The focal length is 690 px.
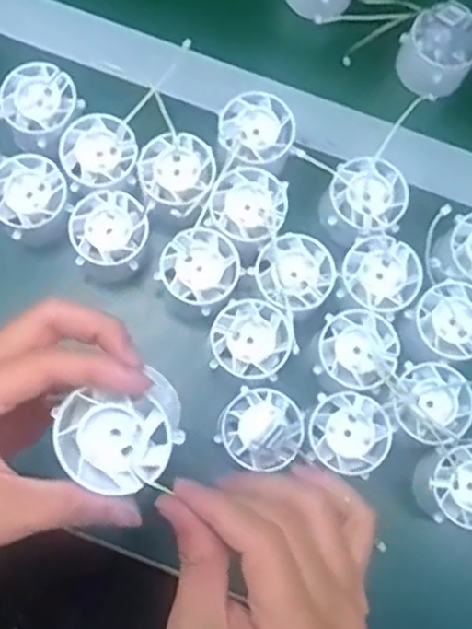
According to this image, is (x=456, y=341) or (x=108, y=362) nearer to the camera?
(x=108, y=362)

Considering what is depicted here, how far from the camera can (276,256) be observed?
1.447 feet

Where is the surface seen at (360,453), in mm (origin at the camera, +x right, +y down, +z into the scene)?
(75, 84, 423)

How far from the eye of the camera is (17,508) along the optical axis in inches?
10.99

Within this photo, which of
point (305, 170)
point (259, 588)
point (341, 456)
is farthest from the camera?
point (305, 170)

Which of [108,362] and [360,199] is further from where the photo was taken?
[360,199]

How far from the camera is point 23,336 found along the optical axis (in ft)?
0.957

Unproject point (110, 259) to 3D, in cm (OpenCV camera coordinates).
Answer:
(-7.9, -3.5, 43.4)

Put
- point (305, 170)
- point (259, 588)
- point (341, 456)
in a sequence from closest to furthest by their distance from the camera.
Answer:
point (259, 588) < point (341, 456) < point (305, 170)

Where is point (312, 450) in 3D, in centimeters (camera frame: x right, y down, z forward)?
(4.6, 8.2, 41.8)

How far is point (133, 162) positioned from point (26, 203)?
7.3 cm

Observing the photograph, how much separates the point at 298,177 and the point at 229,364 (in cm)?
14.3

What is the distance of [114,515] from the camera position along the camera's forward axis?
0.938 ft

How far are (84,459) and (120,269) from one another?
0.177 m

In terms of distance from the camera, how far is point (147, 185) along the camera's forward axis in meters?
0.446

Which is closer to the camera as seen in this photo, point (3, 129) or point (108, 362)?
point (108, 362)

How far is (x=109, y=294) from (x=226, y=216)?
0.094m

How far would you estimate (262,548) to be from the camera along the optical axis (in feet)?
0.873

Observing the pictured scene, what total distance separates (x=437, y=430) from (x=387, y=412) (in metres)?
0.031

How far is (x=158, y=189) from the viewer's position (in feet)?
1.463

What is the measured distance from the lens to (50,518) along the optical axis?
282mm

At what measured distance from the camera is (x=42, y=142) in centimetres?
45.2

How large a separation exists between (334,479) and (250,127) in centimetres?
24.3
